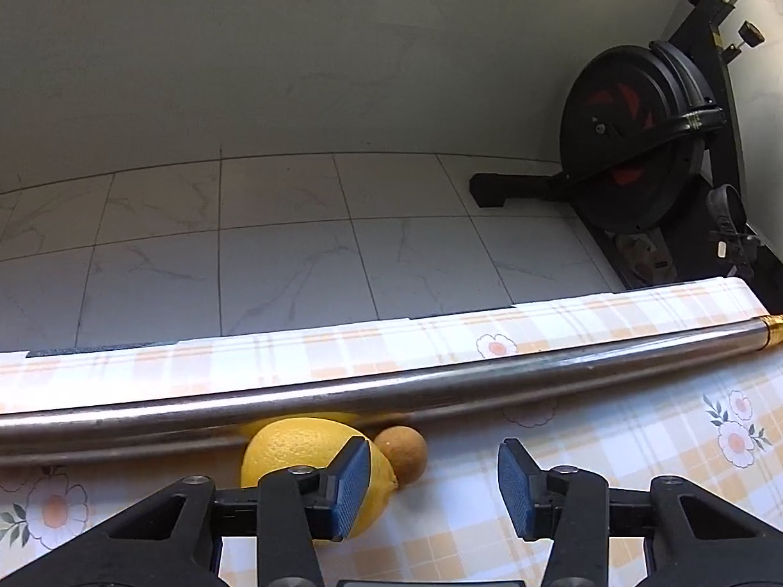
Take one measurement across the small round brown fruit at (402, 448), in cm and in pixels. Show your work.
Actual size ≈ 2.8 cm
Opposite edges: (391, 427), (419, 477)
Size in the image = √((419 − 391)² + (477 − 427)²) = 57 px
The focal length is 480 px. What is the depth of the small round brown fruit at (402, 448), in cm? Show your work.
Depth = focal length × actual size / size in the image = 480 × 2.8 / 57 = 23.6 cm
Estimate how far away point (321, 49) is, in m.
0.95
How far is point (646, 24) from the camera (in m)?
1.06
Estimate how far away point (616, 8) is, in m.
1.01
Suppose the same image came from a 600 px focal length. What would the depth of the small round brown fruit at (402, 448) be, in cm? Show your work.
Depth = focal length × actual size / size in the image = 600 × 2.8 / 57 = 29.5 cm
